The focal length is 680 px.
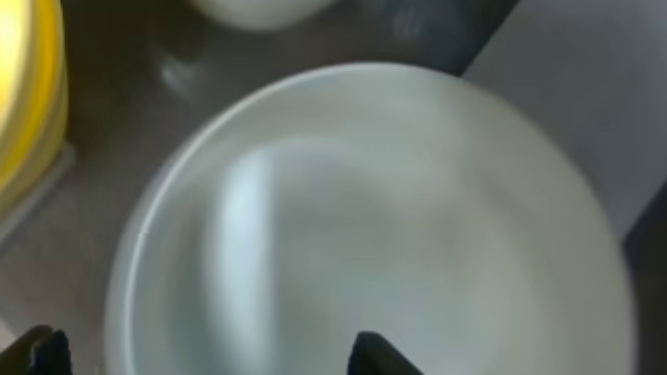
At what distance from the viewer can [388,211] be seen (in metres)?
0.21

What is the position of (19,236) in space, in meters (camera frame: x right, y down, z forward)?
(-0.094, 0.015, 0.193)

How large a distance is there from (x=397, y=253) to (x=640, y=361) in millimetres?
87

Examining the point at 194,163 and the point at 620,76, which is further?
the point at 620,76

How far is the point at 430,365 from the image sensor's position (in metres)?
0.21

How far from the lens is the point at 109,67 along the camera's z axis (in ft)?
0.66

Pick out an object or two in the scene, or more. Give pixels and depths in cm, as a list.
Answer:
- container [457,288]: 21.5 cm
- pale white cup [374,311]: 21.2 cm
- white label [603,40]: 23.6 cm

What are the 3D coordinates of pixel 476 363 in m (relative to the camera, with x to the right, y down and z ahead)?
(0.040, 0.051, 0.215)

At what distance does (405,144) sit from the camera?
206 mm

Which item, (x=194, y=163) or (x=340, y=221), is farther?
(x=340, y=221)

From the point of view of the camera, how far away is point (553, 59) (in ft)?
0.76

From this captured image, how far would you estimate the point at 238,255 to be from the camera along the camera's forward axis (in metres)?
0.20

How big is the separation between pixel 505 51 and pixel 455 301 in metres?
0.08

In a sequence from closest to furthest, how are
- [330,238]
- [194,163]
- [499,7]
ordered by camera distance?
[194,163], [330,238], [499,7]

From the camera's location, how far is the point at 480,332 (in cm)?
21.5

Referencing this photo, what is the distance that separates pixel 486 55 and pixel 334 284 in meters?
0.09

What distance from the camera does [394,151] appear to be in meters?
0.21

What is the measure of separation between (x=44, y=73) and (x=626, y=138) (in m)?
0.19
